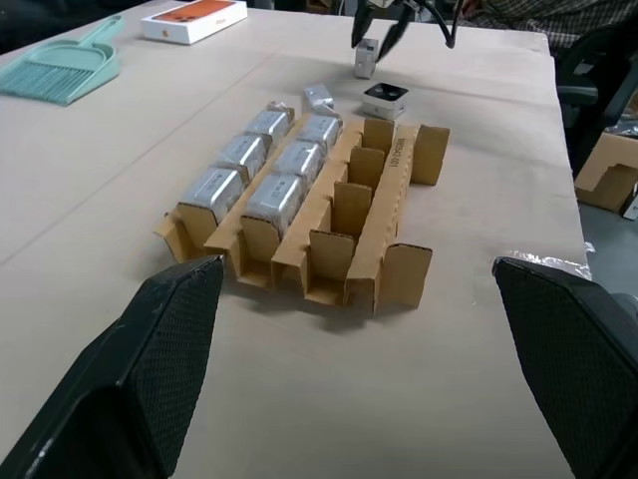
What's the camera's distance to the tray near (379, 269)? 8.5 in
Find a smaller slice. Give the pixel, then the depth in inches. not in the image
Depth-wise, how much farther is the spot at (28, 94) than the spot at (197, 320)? 16.0 in
